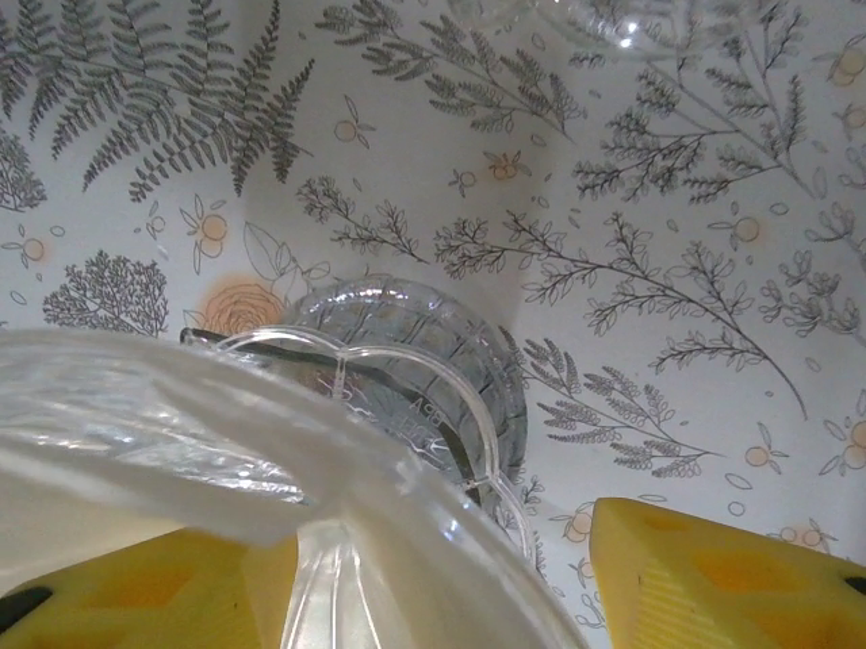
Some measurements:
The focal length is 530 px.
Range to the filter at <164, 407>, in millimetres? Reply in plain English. Measured from the camera, the filter at <164, 407> is 213mm away.
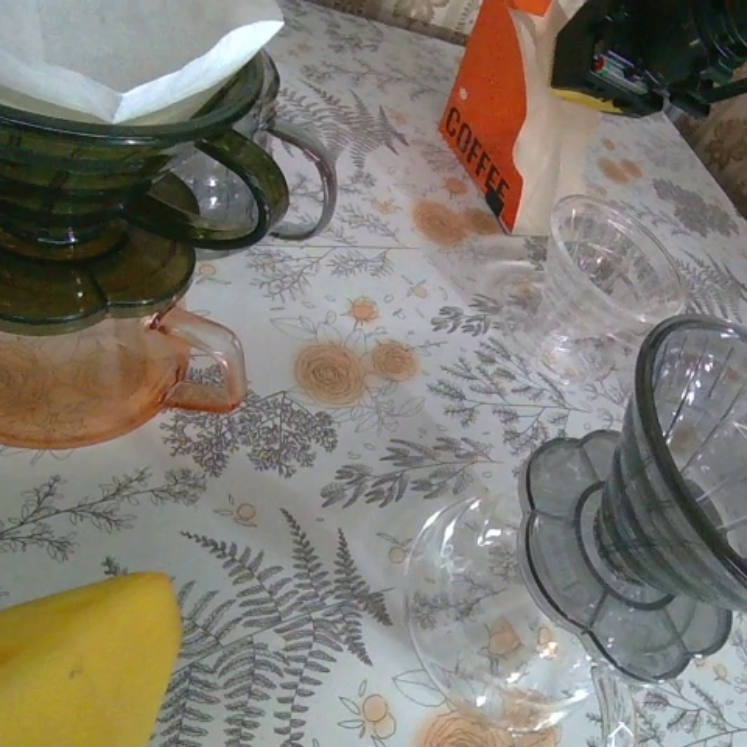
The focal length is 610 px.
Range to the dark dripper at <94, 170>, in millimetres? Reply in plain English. Measured from the camera, the dark dripper at <94, 170> is 152mm away.
